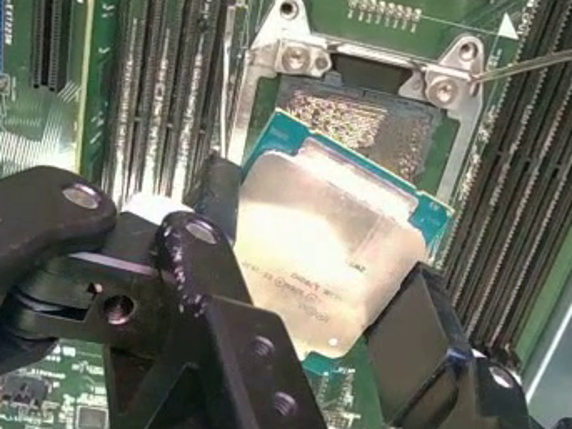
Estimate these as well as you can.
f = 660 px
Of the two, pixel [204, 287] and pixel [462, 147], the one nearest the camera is pixel [204, 287].
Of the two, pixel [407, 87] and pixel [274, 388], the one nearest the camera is pixel [274, 388].
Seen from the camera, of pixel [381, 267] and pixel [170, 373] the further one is pixel [381, 267].
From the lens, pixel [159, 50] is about 20.6 cm away.
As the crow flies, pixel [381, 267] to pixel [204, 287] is 6.0 cm.
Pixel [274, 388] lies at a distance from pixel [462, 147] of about 16.1 cm.
